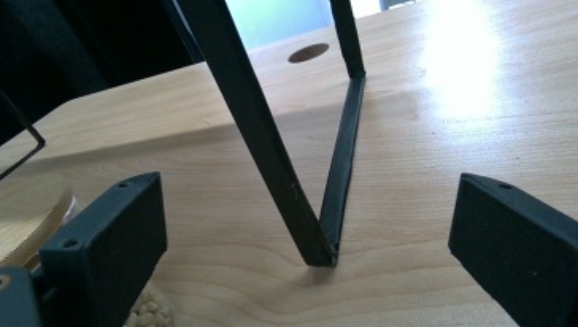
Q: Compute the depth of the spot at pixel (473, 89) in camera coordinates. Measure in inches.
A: Somewhere near 9.2 in.
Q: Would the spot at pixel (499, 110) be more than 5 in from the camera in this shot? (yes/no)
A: Yes
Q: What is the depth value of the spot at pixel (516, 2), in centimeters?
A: 32.3 cm, roughly.
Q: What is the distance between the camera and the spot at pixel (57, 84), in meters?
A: 1.420 m or so.
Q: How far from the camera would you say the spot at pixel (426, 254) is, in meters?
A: Roughly 0.148 m.
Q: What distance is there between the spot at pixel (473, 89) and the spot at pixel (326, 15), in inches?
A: The distance is about 63.8 in.
